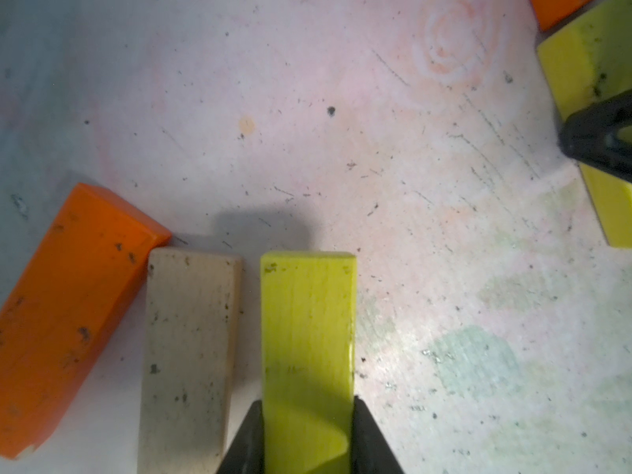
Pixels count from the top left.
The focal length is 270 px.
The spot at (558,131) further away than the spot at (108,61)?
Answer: Yes
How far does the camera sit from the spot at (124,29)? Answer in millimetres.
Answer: 91
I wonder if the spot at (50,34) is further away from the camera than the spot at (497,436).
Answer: No
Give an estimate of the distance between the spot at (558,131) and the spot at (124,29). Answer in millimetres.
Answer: 167
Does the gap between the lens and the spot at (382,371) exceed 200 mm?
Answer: No
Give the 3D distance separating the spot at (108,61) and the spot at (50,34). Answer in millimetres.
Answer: 18
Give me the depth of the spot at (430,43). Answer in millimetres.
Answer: 105
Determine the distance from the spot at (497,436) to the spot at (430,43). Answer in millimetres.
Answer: 160
